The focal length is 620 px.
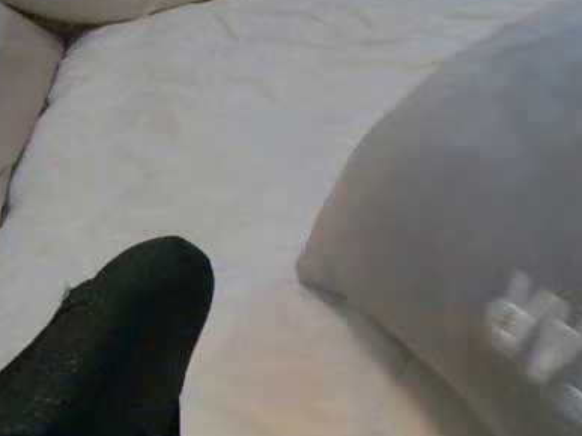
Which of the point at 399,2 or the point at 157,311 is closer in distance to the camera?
the point at 157,311

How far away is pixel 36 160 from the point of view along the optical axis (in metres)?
0.67

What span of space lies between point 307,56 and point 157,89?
184 millimetres

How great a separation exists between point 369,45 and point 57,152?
14.01 inches

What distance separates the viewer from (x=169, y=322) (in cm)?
8.4

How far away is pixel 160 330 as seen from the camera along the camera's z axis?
81mm

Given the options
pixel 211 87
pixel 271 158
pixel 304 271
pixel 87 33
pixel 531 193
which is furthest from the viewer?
pixel 87 33

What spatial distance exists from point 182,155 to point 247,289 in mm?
229

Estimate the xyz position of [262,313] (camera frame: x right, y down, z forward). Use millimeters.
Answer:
(-17, 59, 378)

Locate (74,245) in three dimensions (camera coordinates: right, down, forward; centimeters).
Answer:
(-17.2, 2.3, 50.8)

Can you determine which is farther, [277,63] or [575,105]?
[277,63]

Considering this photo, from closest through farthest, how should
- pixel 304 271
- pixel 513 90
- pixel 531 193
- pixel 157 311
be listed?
pixel 157 311 → pixel 531 193 → pixel 513 90 → pixel 304 271

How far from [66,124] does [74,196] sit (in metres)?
0.19

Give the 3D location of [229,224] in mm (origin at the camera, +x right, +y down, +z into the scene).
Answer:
(-46, 6, 472)

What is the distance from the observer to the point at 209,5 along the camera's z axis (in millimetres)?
967

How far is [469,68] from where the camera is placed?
9.60 inches

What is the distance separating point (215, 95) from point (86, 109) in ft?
0.58

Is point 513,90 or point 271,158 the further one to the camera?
point 271,158

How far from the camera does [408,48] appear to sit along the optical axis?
0.66 metres

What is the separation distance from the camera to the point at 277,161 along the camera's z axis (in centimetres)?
53.4

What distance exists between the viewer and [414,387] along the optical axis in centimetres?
30.2

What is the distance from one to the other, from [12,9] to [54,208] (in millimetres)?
533

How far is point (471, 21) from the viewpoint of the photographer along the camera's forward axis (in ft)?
2.23
